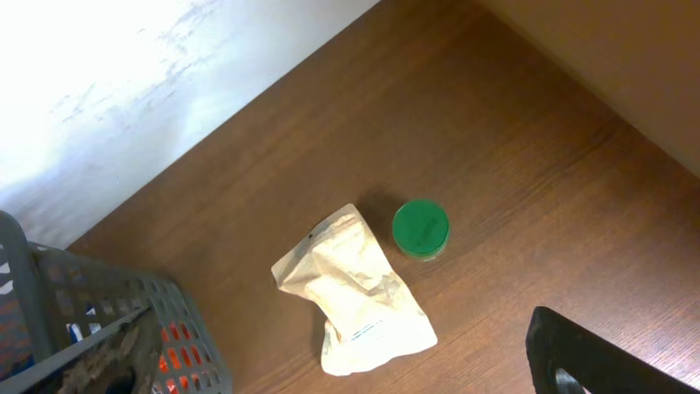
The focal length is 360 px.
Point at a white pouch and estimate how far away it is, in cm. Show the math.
Location: (334, 269)
Opposite edges: (306, 237), (386, 361)
Span in the image = √((386 − 306)² + (361 − 237)²) = 148 px
Actual span ≈ 19.7 cm
Depth = focal length × actual span / span in the image = 360 × 19.7 / 148 = 47.9 cm
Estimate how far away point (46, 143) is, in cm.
46.5
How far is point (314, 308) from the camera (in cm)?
50.0
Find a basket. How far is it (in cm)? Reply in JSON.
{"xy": [69, 293], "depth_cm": 31.9}
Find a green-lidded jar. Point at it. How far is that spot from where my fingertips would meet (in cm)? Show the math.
Where the fingertips would meet: at (346, 326), depth ≈ 9.5 cm
Green-lidded jar: at (421, 223), depth ≈ 41.5 cm
Ahead = object depth − fingertip depth = 41.5 − 9.5 = 32.0 cm
Right of the fingertips ≈ 8.8 cm
Down from the fingertips ≈ -0.2 cm
Total distance = √(ahead² + right² + down²) = √(32.0² + 8.8² + (-0.2)²) = 33.2 cm
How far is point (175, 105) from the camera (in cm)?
53.9
